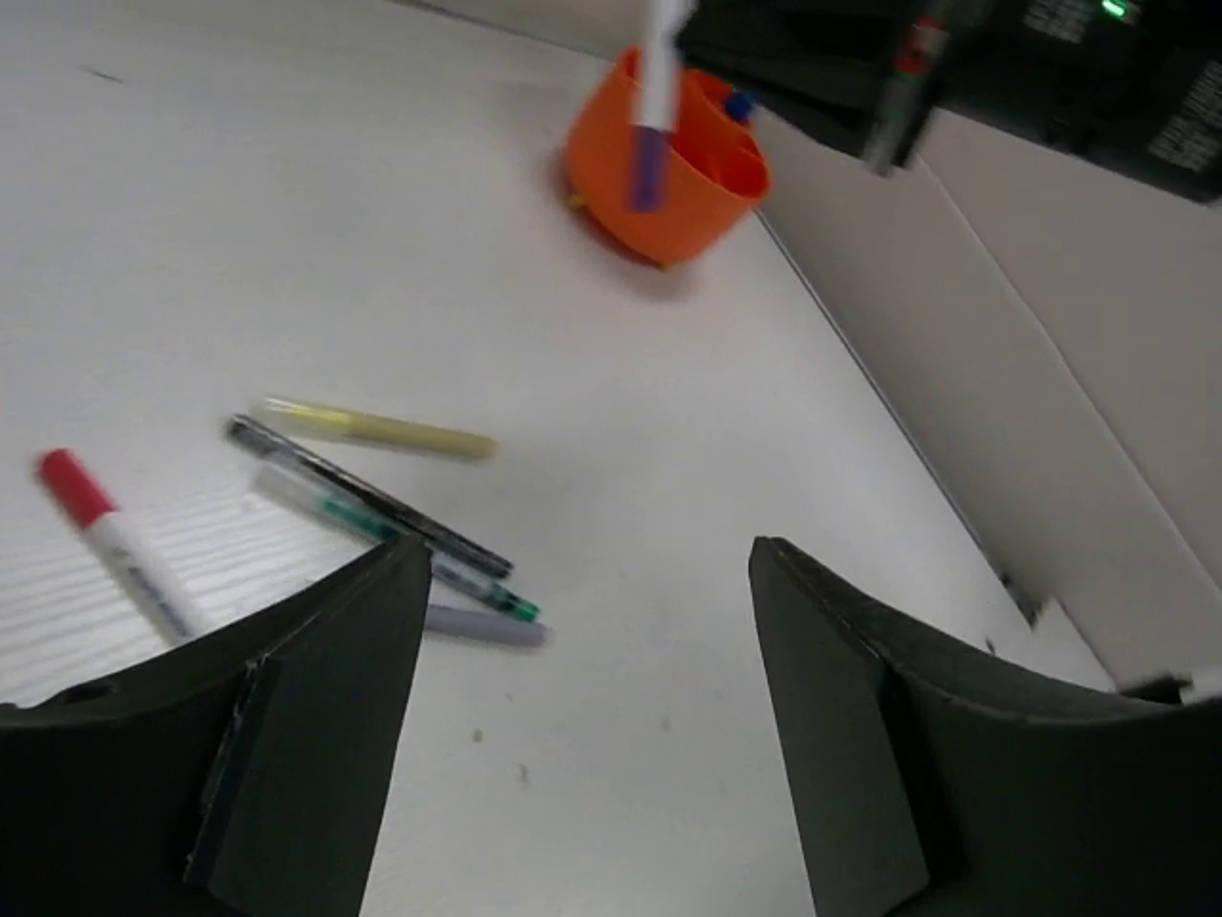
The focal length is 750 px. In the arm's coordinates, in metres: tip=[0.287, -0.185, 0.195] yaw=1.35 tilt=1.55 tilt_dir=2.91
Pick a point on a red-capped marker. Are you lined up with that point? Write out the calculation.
Red-capped marker: pixel (125, 553)
Where the gripper would land if lowered straight down: (303, 772)
Error right in the image: about -0.081 m
Error up in the image: about 0.061 m
Image right, in the arm's axes = (cos(yaw), sin(yaw)) = (cos(1.35), sin(1.35)) = (0.219, 0.976)
Image up, in the arm's axes = (-sin(yaw), cos(yaw)) = (-0.976, 0.219)
Move = error right * image right + error up * image up = -0.081 * (0.219, 0.976) + 0.061 * (-0.976, 0.219) = (-0.077, -0.066) m
Goal = tip + move = (0.287, -0.185) + (-0.077, -0.066) = (0.210, -0.251) m
Distance to move = sqrt((-0.077)^2 + (-0.066)^2) = 0.101 m
Lined up (within 0.02 m)? 0.101 >= 0.02, so no
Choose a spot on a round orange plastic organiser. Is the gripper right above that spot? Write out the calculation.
Round orange plastic organiser: pixel (680, 224)
Where the gripper would land if lowered straight down: (303, 772)
Error right in the image: about 0.154 m
Error up in the image: about 0.399 m
Image right, in the arm's axes = (cos(yaw), sin(yaw)) = (cos(1.35), sin(1.35)) = (0.219, 0.976)
Image up, in the arm's axes = (-sin(yaw), cos(yaw)) = (-0.976, 0.219)
Move = error right * image right + error up * image up = 0.154 * (0.219, 0.976) + 0.399 * (-0.976, 0.219) = (-0.356, 0.238) m
Goal = tip + move = (0.287, -0.185) + (-0.356, 0.238) = (-0.069, 0.053) m
Distance to move = sqrt((-0.356)^2 + 0.238^2) = 0.428 m
Lined up (within 0.02 m)? 0.428 >= 0.02, so no
